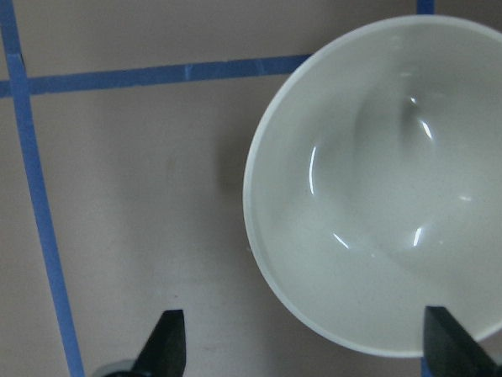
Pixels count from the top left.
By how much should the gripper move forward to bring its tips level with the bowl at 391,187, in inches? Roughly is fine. around 3 in
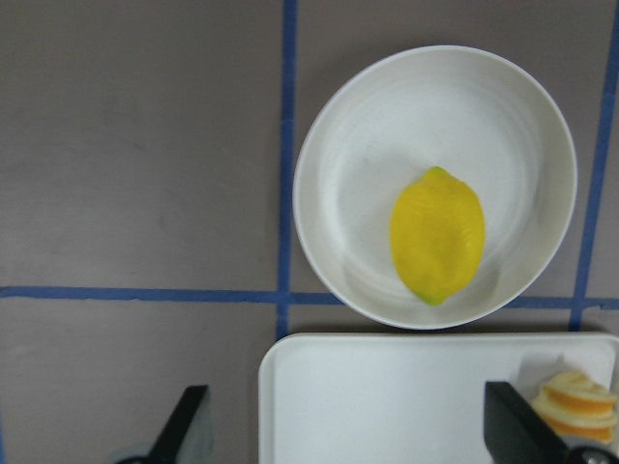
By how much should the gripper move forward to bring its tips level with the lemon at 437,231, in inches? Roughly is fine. around 5 in
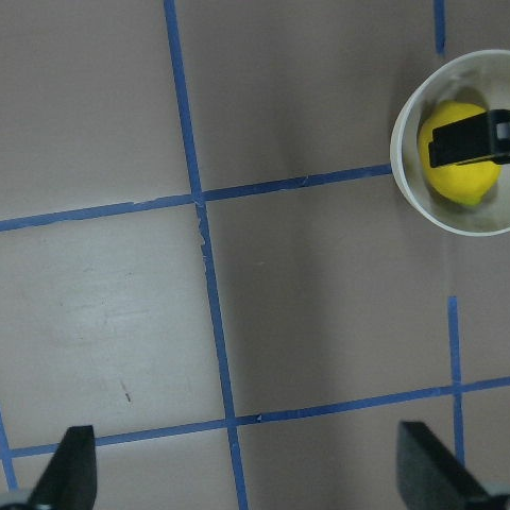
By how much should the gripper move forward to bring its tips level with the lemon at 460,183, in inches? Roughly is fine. around 11 in
